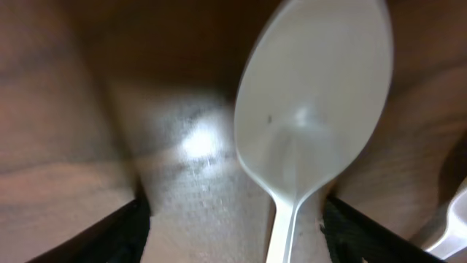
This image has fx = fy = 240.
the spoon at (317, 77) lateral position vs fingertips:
Right 2.4 centimetres
